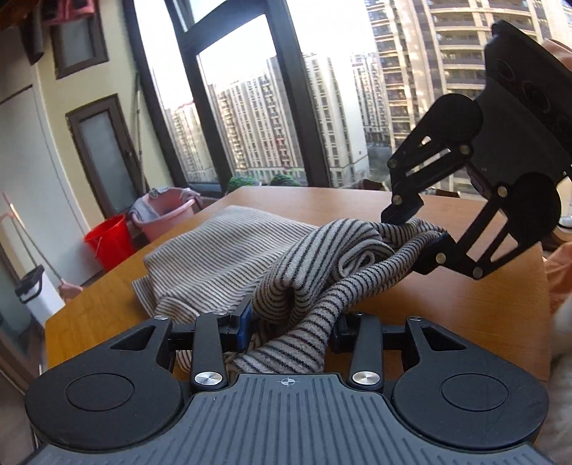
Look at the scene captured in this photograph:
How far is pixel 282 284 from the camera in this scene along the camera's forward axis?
0.130 metres

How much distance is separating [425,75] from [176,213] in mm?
1380

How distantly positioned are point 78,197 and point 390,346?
205.2 cm

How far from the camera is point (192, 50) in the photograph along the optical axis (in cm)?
114.5

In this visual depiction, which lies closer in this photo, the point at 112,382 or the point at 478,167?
the point at 112,382

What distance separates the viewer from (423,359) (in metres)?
0.068

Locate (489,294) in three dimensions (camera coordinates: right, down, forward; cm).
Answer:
(18.3, 5.2, 18.5)

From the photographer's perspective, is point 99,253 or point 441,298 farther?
point 99,253

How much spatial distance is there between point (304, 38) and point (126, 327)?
1081mm

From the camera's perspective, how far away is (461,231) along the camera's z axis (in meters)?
0.269

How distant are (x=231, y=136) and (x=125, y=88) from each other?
105.5cm

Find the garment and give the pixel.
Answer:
(228,265)

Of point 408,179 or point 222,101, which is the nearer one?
point 408,179

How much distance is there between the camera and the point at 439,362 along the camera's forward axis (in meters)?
0.063

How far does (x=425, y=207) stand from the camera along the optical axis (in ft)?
1.113

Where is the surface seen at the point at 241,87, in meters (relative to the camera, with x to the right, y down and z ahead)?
(-0.223, -0.738, 1.163)

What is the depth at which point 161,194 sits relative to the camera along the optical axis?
169.6cm

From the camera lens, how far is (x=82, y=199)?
1.467 m
